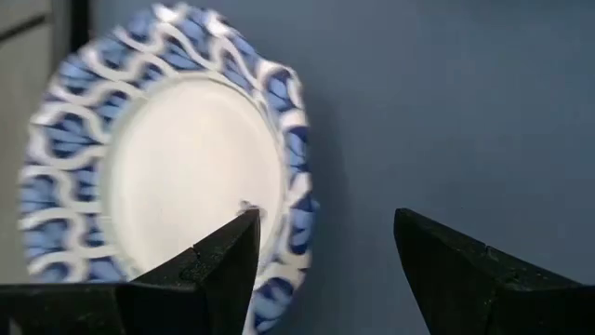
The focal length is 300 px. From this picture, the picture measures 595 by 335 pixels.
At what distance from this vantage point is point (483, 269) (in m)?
0.063

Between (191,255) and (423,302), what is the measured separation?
0.216 feet

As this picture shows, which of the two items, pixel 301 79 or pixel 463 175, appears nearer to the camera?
pixel 463 175

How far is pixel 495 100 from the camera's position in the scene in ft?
0.508

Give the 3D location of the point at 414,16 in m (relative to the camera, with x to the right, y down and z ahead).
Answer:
(0.066, -0.090, 0.174)

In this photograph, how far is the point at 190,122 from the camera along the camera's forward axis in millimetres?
213

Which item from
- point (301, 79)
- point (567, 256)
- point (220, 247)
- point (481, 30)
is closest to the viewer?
point (220, 247)

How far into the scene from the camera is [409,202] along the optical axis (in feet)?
0.547

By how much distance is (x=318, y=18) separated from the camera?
7.76 inches

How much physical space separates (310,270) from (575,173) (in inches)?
5.69

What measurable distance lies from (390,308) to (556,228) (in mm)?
90

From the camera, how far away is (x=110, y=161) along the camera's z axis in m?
0.220

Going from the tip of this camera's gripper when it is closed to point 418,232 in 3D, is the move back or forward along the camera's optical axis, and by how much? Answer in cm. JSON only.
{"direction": "back", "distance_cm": 2.2}

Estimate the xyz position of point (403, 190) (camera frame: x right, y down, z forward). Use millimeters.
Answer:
(57, 11, 169)

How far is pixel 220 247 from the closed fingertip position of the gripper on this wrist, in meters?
0.046

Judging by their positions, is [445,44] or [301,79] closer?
[445,44]

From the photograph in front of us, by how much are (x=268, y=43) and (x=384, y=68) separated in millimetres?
84

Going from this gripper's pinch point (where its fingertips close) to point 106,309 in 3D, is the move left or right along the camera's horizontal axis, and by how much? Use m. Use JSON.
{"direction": "left", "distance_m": 0.033}

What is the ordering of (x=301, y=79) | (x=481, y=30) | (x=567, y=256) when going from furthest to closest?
(x=301, y=79) > (x=481, y=30) > (x=567, y=256)

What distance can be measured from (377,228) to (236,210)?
0.092 m

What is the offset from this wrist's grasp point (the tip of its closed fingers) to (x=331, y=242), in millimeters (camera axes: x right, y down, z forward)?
(9, 24, 72)

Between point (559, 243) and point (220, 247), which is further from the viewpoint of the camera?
point (559, 243)

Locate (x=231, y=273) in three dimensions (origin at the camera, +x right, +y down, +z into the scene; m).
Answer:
(-0.017, 0.025, 0.074)

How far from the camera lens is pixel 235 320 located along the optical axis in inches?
3.06

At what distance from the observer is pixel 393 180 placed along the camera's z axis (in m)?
0.171

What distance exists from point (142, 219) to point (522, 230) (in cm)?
23.7

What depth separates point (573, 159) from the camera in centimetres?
14.0
